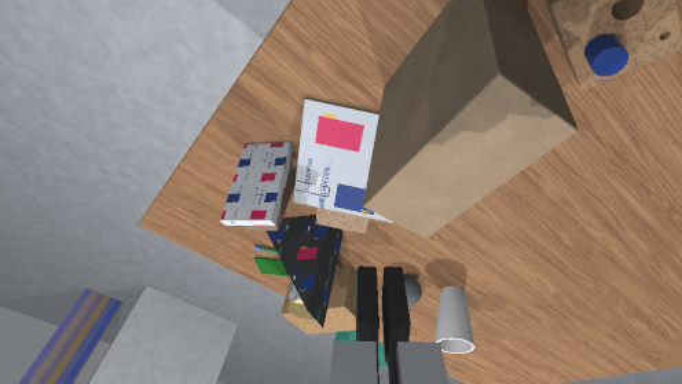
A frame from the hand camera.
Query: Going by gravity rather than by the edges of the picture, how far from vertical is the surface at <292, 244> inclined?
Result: 0 deg
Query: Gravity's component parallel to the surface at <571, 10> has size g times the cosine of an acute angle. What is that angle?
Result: 90 deg
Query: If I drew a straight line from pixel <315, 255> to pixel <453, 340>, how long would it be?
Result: 33.5 cm
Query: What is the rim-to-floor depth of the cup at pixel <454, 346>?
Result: 10.5 cm
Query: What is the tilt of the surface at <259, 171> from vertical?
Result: 12 deg
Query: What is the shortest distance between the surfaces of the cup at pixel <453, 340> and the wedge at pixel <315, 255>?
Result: 22.9 cm
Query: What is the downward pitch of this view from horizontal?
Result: 42 deg
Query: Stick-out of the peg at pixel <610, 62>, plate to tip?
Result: 2.3 cm
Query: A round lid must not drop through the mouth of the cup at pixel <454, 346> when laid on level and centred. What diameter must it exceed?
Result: 6.1 cm
